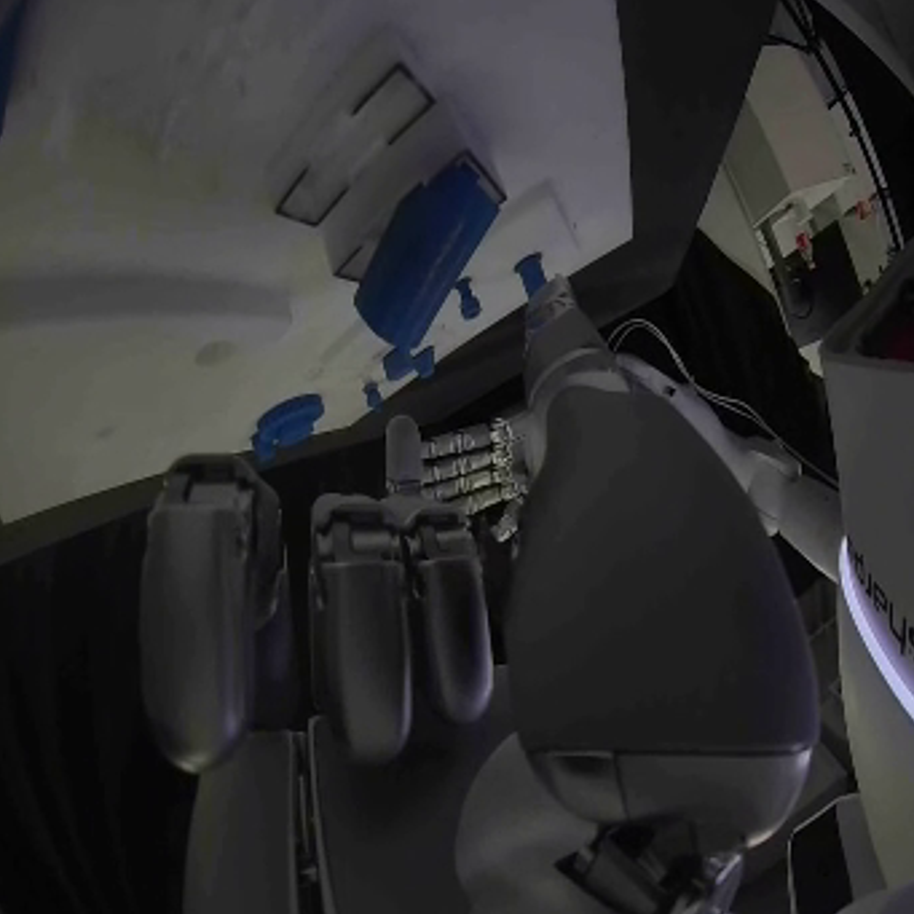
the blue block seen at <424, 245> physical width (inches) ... 1.2
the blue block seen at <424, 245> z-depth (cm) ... 11.5
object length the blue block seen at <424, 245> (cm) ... 6.2
